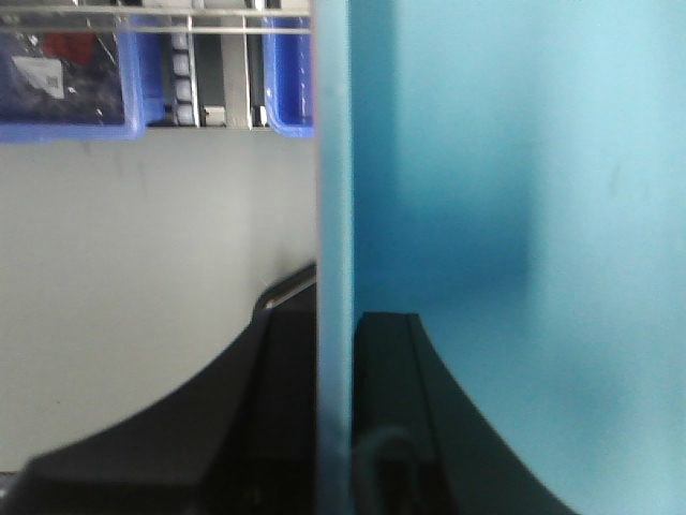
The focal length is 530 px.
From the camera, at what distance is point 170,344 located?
1.056 metres

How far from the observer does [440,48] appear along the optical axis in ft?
0.511

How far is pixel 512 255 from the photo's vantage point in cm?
16.0

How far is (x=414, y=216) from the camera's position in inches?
6.28

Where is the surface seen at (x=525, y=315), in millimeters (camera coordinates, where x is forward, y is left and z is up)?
(162, -60, -25)

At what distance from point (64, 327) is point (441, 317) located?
1.042 m

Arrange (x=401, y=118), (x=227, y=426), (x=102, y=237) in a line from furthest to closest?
1. (x=102, y=237)
2. (x=401, y=118)
3. (x=227, y=426)

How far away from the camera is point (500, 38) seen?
6.13 inches

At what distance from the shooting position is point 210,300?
105.5 centimetres

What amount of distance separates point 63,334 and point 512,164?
1.063 meters

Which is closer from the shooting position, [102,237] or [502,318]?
[502,318]

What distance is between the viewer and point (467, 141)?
6.15 inches

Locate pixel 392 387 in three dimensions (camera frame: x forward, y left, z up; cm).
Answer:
(8.7, -1.0, -2.5)

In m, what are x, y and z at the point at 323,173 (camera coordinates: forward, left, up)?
(0.091, 0.001, 0.010)

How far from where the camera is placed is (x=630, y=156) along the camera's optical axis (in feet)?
0.525

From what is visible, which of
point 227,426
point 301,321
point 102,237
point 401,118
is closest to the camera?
point 227,426

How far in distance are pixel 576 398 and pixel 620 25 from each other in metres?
0.115

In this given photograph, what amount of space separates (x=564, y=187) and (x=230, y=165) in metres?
0.847

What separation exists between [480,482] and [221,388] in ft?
0.129

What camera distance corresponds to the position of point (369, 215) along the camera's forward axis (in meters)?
0.163

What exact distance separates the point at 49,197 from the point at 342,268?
105.5cm

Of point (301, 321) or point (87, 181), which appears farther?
point (87, 181)

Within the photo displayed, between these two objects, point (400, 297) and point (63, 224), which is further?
point (63, 224)
